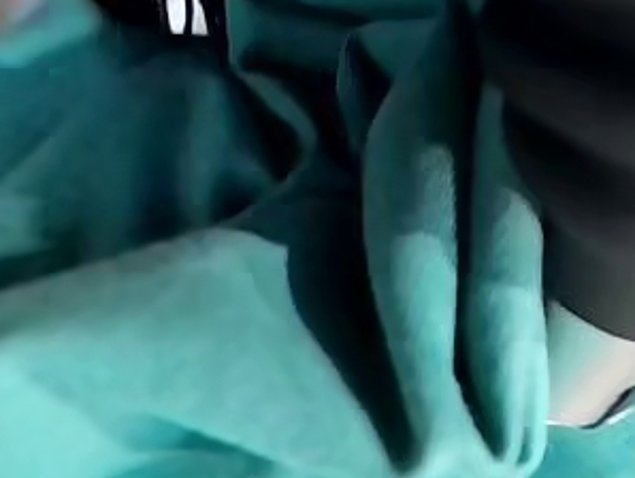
Prompt: What depth does the camera see point 619,284 at?
Response: 2.6 in

Prompt: Camera-to-point 86,383 range?
Response: 2.6 in

Prompt: Measure point 275,457 to point 542,248, straight line.
Response: 1.4 in

Prompt: At what distance from the camera does point 207,421 appear?
Response: 2.6 in

